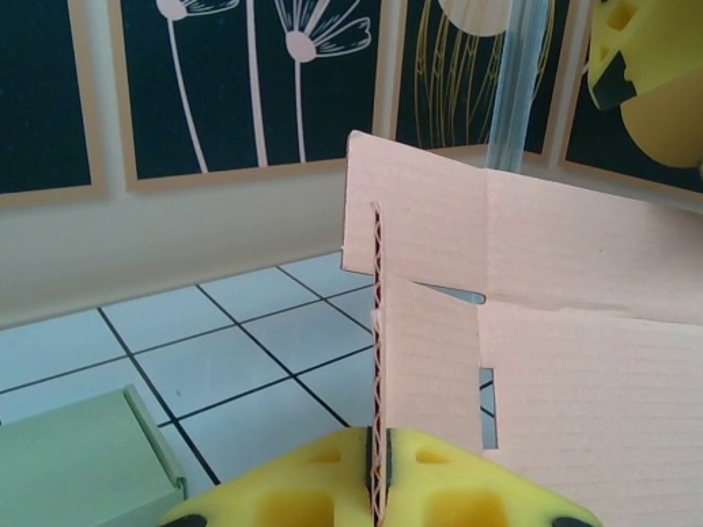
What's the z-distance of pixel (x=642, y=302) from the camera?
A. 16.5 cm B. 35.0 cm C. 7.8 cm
A
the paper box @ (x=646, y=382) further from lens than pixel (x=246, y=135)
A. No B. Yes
A
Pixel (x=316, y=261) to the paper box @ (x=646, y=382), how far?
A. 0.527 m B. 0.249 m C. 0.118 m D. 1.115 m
A
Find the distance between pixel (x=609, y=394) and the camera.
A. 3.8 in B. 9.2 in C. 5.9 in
C
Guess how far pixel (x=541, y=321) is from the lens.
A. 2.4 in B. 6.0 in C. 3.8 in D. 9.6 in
B
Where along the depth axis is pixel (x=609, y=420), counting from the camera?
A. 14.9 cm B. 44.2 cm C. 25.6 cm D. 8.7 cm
A
